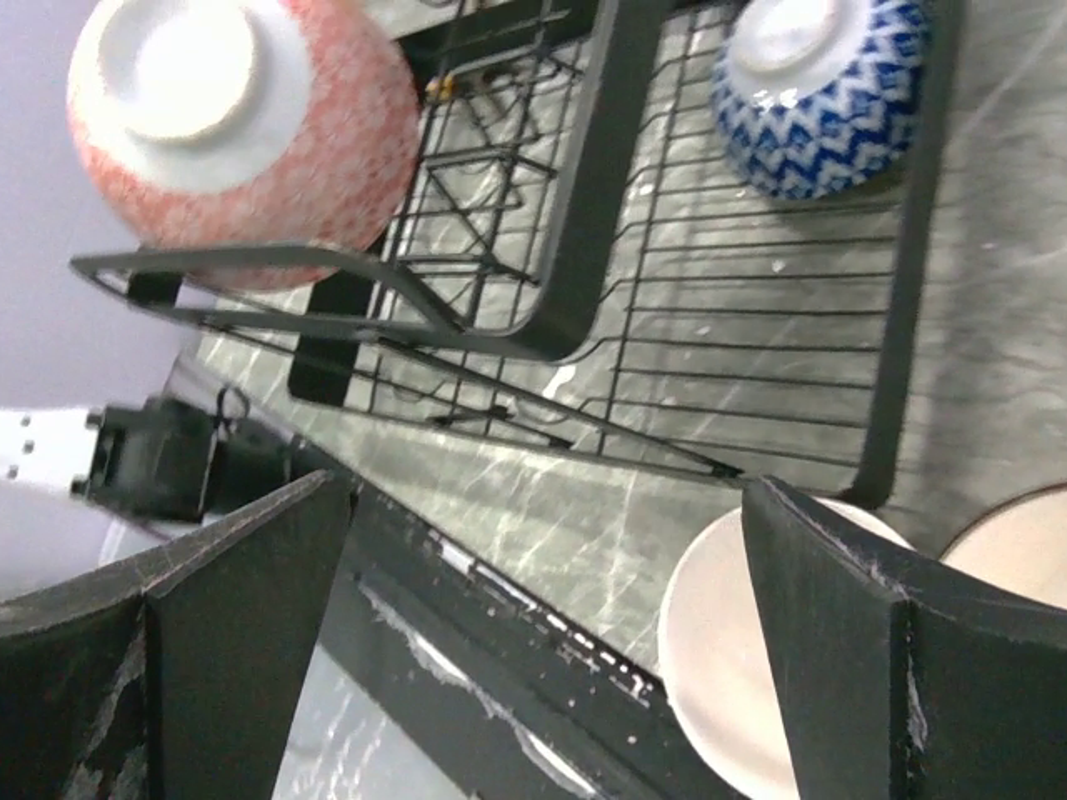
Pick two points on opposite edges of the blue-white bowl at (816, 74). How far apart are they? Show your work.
Physical size ~ 9.3 cm
Opposite edges: (712, 100), (917, 100)
Apparent size = 917 - 712 = 205 px
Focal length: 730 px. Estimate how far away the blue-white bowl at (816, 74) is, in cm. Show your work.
Depth = focal length * physical size / apparent size = 730 * 9.3 / 205 = 33.1 cm
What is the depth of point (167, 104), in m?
0.206
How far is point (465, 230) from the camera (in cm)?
54.6
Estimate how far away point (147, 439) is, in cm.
49.2
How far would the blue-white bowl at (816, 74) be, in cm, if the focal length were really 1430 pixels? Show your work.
Depth = focal length * physical size / apparent size = 1430 * 9.3 / 205 = 64.9 cm
